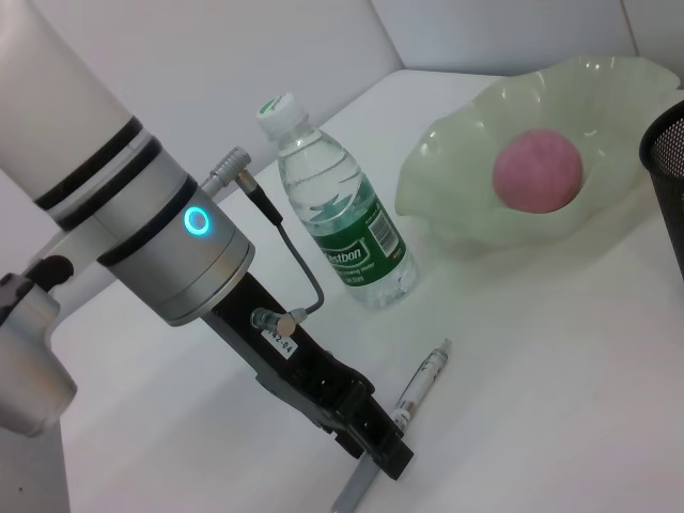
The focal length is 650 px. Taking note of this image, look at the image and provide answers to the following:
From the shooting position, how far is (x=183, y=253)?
0.926 feet

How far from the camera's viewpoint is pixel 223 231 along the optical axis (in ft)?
0.975

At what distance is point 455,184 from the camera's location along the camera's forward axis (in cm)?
56.7

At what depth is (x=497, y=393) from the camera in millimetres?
390

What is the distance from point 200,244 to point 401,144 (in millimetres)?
482

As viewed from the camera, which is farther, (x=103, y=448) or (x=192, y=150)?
(x=192, y=150)

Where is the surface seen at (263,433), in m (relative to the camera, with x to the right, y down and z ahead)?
(-0.062, 0.127, 0.471)

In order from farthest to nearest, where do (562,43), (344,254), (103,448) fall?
1. (562,43)
2. (103,448)
3. (344,254)

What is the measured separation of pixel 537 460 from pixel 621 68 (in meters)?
0.326

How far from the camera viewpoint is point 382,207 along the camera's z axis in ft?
1.606

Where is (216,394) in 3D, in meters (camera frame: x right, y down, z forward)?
(-0.110, 0.113, 0.538)

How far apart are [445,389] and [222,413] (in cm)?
19.4

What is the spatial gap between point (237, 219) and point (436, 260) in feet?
1.156

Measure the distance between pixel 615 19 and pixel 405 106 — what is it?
0.293m

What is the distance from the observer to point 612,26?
0.580 m

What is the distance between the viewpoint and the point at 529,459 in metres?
0.346

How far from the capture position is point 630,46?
0.579 meters

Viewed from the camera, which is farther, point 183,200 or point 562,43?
point 562,43

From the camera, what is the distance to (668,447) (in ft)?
1.030

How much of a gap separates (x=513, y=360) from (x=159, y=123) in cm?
61.0

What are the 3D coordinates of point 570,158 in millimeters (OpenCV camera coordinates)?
(159, -72, 470)

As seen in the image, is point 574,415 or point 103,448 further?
point 103,448

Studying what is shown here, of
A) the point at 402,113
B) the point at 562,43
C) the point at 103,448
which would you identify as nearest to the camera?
the point at 103,448
